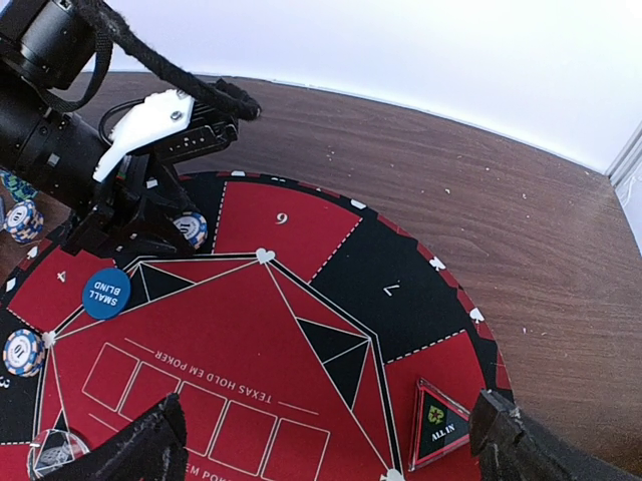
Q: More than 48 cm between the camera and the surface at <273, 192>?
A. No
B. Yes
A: A.
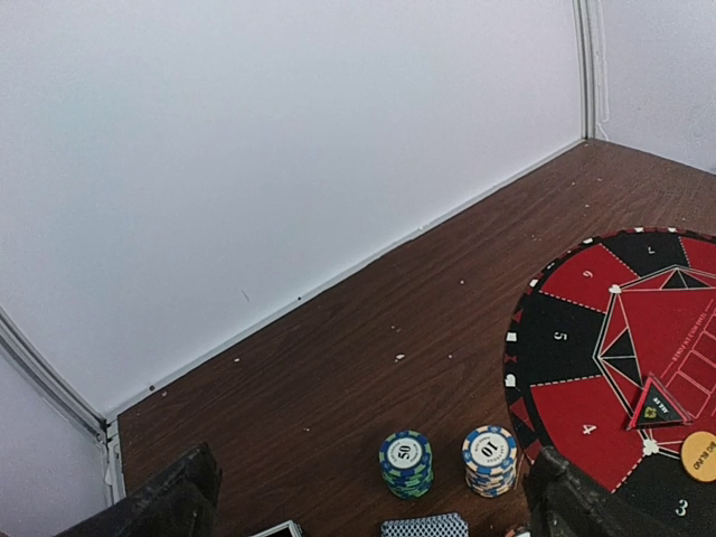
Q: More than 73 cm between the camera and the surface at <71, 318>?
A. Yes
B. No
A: B.
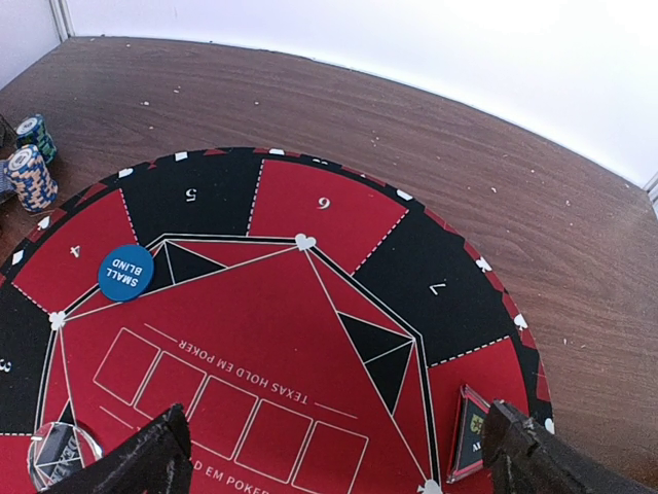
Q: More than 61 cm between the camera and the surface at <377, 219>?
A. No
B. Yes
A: A.
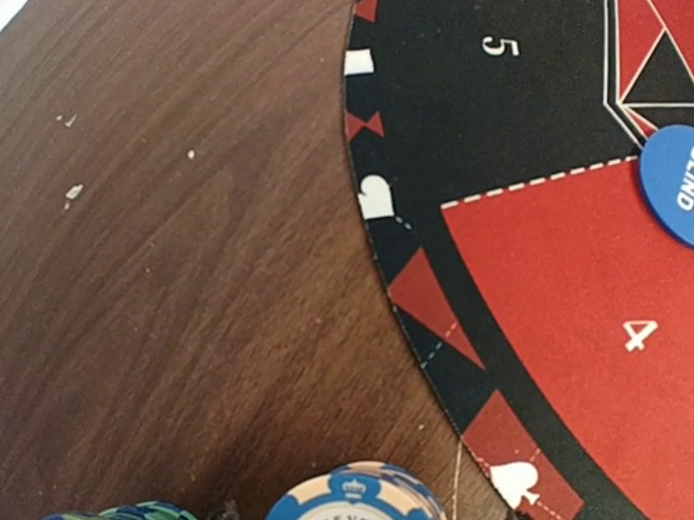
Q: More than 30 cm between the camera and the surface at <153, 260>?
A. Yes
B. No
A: B.
